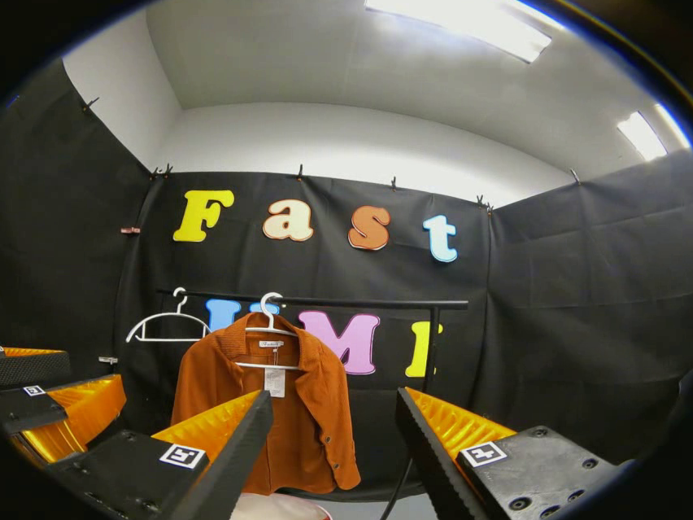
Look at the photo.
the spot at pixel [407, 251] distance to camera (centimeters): 125
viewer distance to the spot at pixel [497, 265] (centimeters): 122
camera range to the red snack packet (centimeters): no red snack packet visible
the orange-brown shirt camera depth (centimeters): 51
